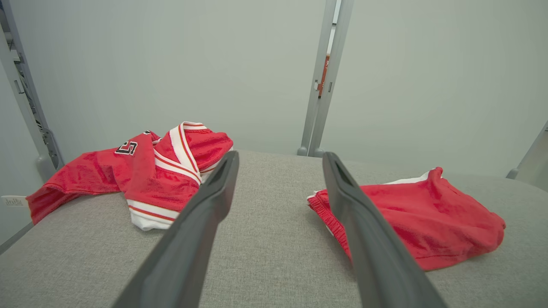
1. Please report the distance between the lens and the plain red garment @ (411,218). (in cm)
26.2
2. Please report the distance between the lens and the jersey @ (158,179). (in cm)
27.1
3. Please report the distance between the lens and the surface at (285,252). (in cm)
26.2
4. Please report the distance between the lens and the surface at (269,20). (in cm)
64.5
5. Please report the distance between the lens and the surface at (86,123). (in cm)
78.2
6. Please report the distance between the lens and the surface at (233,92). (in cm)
74.3
